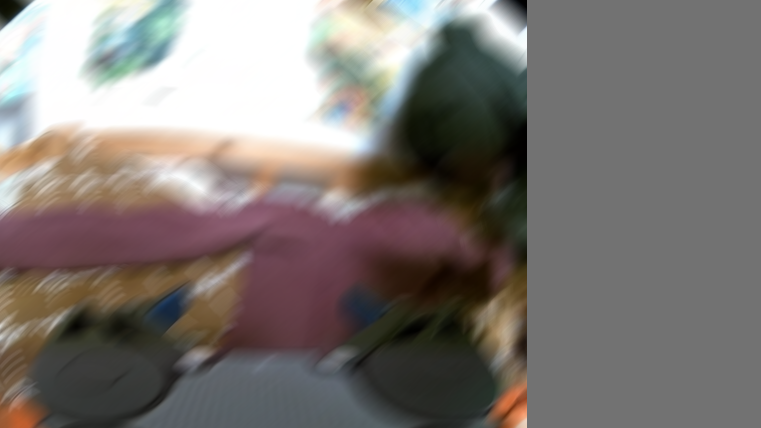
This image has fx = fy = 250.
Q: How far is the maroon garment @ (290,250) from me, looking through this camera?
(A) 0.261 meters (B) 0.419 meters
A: B
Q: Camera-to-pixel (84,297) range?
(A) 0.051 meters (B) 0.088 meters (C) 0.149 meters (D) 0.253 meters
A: D
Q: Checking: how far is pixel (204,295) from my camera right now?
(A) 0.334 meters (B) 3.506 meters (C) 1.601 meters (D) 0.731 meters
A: A
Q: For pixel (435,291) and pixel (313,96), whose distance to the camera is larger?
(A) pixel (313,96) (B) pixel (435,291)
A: A
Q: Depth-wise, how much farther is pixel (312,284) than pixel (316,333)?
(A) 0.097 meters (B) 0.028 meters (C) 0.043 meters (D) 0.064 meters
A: D
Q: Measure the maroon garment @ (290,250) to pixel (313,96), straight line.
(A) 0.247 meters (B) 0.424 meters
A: B
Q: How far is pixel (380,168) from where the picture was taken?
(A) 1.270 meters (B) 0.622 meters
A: B
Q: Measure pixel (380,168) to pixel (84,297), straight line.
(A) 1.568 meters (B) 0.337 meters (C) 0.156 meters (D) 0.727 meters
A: D
